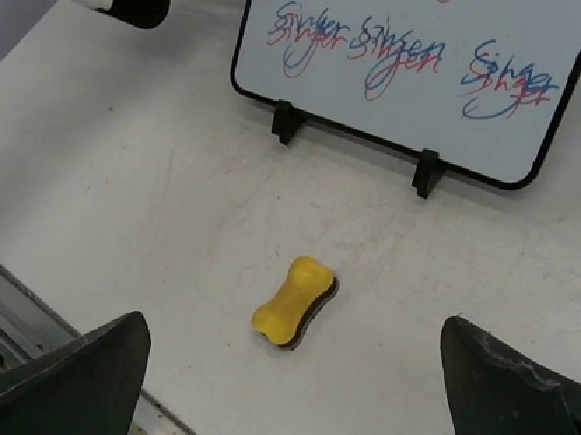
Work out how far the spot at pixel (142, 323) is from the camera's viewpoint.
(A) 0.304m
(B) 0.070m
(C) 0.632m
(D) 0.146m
D

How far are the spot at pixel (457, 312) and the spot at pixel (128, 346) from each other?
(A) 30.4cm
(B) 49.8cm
A

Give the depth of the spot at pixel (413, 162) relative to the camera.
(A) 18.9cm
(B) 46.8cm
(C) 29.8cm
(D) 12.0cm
B

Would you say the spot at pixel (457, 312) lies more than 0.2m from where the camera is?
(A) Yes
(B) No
A

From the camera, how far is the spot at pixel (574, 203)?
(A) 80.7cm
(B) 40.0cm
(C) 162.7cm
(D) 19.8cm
B

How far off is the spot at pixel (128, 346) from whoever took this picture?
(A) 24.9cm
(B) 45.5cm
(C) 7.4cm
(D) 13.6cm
D

